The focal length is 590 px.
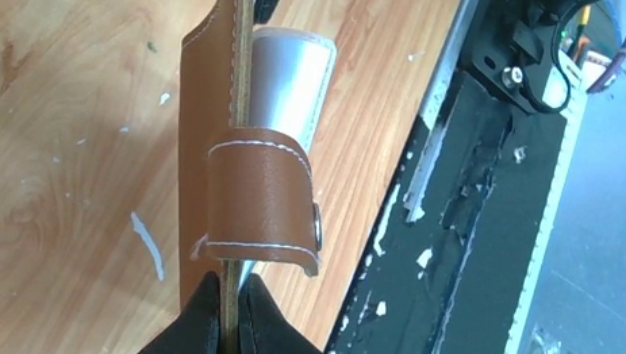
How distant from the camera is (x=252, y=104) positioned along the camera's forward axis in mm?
126

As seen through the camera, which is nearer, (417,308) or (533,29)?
(417,308)

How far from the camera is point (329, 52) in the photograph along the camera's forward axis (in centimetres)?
14.1

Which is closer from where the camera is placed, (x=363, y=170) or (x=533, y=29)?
(x=363, y=170)

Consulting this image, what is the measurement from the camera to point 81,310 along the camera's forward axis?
242mm

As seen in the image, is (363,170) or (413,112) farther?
(413,112)

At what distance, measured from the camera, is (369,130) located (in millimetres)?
347

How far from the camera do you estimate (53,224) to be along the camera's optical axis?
242 millimetres

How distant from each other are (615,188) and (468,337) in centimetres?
19.1

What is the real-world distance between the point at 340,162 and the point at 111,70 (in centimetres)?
13.4

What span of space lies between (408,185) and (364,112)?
52 millimetres

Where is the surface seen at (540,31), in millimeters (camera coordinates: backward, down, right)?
(-430, -100, 155)

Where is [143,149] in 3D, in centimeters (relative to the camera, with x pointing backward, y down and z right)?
(-27.0, -1.3, -8.0)

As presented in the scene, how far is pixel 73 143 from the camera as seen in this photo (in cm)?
25.2

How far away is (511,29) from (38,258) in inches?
13.11

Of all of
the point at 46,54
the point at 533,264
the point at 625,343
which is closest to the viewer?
the point at 46,54

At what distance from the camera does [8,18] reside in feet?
0.800

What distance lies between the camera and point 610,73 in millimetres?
482

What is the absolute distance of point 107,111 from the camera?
26.3 cm

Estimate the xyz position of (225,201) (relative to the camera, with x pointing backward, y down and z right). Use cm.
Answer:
(-9.6, 0.4, -1.5)

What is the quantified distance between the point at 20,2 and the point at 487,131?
0.956 ft

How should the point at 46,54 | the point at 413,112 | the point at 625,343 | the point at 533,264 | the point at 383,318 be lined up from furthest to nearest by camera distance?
the point at 625,343 > the point at 533,264 > the point at 413,112 > the point at 383,318 > the point at 46,54

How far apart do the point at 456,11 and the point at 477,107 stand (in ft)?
0.213
